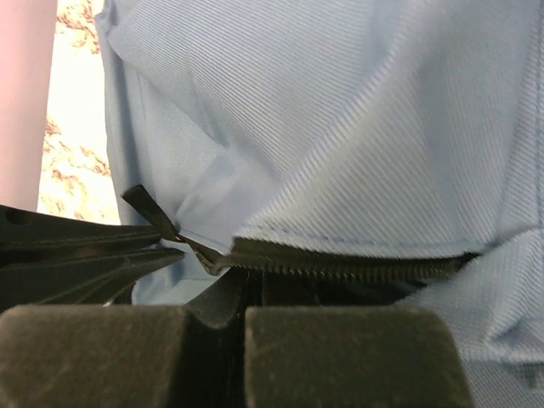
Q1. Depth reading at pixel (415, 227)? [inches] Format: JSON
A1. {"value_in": 3.3}

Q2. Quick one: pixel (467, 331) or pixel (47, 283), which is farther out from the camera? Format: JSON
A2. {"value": "pixel (47, 283)"}

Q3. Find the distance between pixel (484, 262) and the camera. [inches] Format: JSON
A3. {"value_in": 3.6}

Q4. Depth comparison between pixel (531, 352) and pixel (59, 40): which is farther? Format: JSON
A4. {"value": "pixel (59, 40)"}

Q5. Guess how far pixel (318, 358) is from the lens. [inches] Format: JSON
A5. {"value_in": 1.2}

